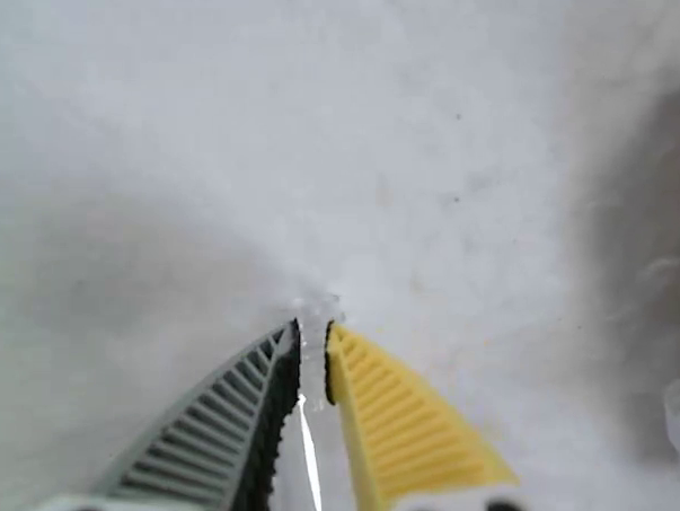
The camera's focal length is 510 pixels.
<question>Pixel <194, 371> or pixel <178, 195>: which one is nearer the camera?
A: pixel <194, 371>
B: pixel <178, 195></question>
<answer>B</answer>
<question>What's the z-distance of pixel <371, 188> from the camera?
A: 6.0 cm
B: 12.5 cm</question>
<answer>B</answer>
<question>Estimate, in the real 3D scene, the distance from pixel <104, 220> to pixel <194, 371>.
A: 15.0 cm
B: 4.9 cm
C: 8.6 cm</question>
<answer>B</answer>
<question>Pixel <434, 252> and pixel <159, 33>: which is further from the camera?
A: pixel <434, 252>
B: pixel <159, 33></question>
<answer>A</answer>
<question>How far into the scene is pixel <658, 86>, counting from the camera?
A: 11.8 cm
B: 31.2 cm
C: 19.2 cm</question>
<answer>A</answer>
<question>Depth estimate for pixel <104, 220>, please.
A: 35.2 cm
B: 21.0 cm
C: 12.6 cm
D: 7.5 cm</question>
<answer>C</answer>
